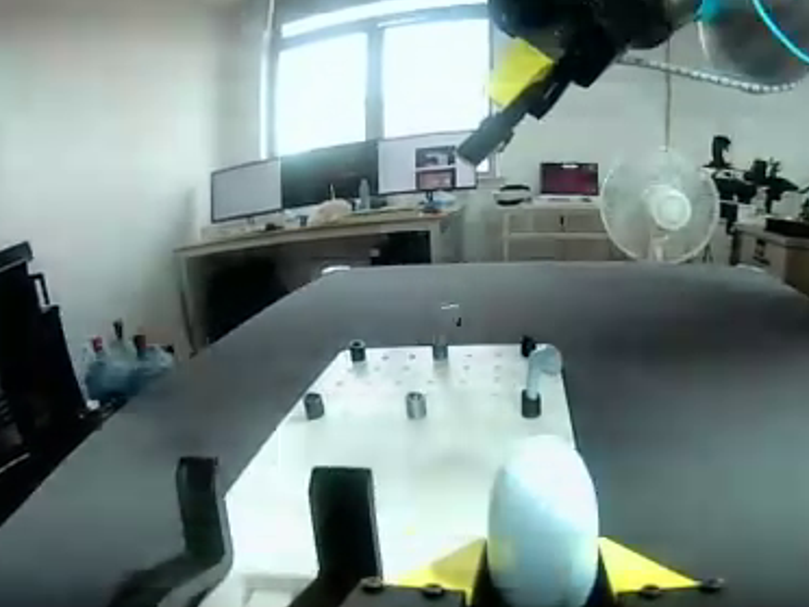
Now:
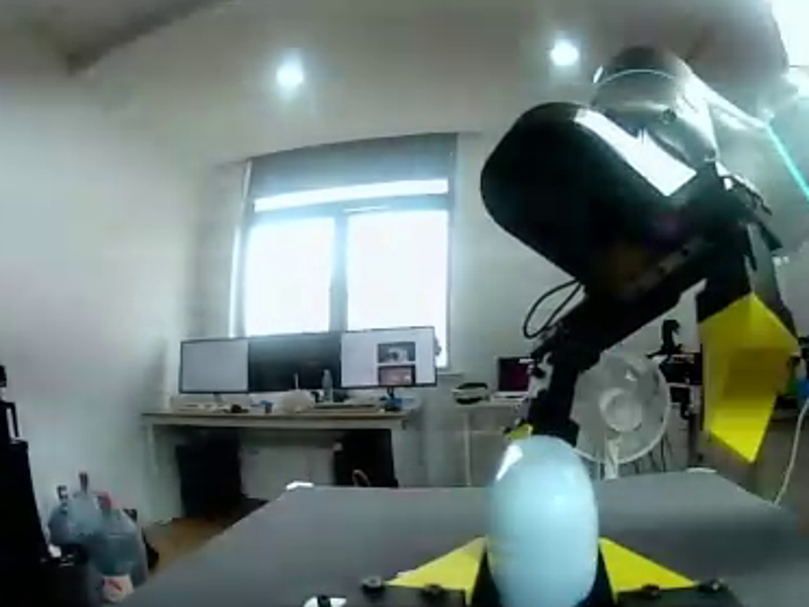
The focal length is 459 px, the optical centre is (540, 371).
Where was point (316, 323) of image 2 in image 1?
[352, 133]
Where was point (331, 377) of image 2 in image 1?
[368, 185]
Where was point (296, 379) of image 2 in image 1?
[332, 190]
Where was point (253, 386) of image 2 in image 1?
[287, 202]
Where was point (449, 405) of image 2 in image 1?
[489, 207]
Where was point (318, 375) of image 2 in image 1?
[355, 184]
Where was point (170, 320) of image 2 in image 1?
[199, 155]
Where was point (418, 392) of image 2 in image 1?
[458, 195]
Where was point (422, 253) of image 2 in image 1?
[461, 61]
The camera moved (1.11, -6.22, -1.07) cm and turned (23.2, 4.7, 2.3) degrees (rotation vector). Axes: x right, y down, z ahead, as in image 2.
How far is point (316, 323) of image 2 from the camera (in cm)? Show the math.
In image 1: (352, 133)
Lens distortion: too large to triangulate
Depth by eye ≈ 282.2 cm
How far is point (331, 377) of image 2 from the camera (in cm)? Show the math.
In image 1: (368, 185)
Lens distortion: too large to triangulate
Depth by eye ≈ 240.8 cm
